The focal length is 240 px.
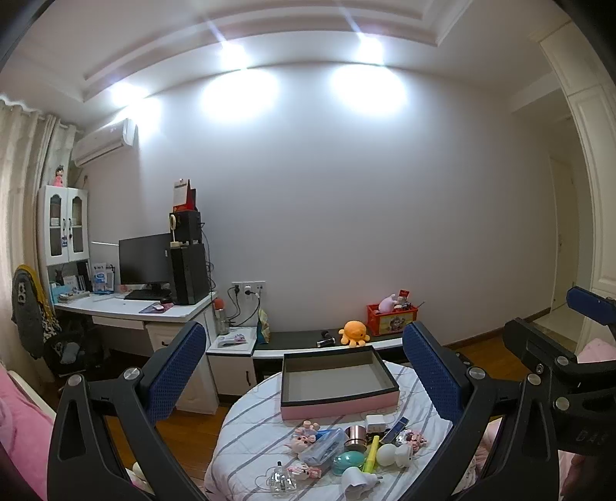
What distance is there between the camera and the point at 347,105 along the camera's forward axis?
155.5 cm

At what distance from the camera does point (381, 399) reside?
17.72 inches

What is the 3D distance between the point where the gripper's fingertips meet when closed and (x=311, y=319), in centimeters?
160.6

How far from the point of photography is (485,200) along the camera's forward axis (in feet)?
5.310

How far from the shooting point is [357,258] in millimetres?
1643

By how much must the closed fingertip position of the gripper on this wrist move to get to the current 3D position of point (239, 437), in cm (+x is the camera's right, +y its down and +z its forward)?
(-13.3, 35.5, 24.8)

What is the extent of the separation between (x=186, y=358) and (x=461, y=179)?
7.127ft

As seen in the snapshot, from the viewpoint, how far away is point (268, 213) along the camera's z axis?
1.612 metres

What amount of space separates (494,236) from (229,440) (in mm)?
2374

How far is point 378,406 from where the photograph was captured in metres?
0.451

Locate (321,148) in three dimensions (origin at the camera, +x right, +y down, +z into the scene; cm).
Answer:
(13.6, -75.1, 158.2)

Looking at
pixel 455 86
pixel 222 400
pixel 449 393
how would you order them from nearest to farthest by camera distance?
pixel 449 393 → pixel 222 400 → pixel 455 86

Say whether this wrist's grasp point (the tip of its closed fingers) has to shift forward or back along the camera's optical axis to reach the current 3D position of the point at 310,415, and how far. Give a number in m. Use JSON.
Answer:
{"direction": "forward", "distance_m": 0.316}

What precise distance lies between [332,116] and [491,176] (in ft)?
5.136

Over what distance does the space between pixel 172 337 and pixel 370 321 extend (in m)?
1.293

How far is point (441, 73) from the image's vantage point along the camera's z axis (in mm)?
1468

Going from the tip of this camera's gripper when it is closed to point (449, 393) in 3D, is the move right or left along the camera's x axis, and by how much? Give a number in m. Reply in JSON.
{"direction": "right", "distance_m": 0.053}

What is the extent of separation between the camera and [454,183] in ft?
5.276

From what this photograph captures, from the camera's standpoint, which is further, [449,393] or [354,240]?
[354,240]

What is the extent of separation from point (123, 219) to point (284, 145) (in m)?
1.498

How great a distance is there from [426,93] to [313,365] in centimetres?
223.8

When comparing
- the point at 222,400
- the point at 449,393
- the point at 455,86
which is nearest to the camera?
the point at 449,393

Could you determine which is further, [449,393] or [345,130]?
[345,130]

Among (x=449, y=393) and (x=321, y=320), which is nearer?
(x=449, y=393)

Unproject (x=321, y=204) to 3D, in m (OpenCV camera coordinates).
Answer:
(0.134, -0.335, 1.612)

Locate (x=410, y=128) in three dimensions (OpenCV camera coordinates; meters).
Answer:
(0.866, -1.002, 1.571)

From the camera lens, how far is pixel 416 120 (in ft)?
5.132
